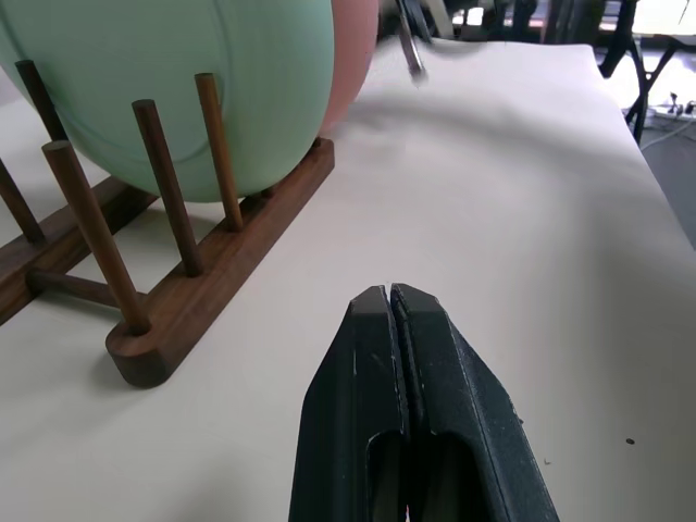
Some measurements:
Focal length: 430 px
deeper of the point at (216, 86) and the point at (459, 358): point at (216, 86)
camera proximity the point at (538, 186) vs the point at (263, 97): point at (263, 97)
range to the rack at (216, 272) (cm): 21
